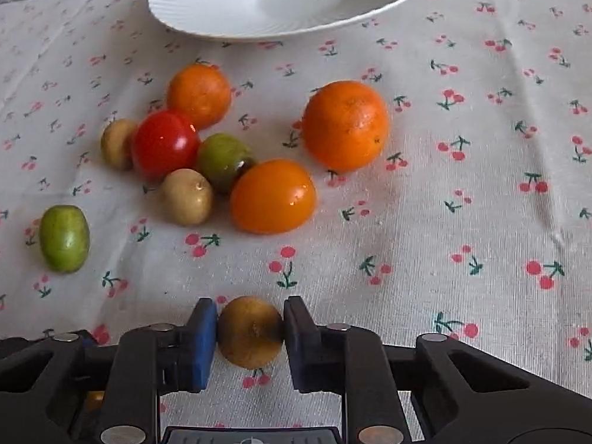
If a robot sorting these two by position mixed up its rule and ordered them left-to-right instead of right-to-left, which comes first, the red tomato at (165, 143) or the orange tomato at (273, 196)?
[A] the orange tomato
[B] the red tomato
[B] the red tomato
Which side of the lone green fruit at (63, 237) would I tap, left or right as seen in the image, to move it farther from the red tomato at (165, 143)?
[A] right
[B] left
[A] right
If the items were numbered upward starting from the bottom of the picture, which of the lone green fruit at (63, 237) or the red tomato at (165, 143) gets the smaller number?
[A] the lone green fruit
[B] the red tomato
[A] the lone green fruit
